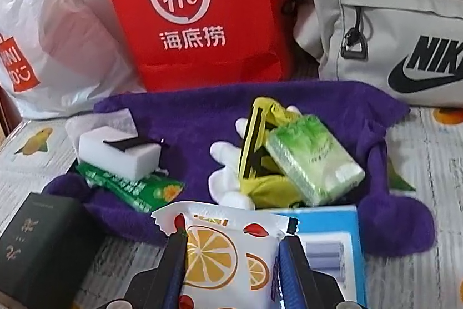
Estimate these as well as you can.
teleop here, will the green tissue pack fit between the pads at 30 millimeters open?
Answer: Nope
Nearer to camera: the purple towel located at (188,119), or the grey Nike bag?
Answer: The grey Nike bag
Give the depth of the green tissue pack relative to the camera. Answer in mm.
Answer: 281 millimeters
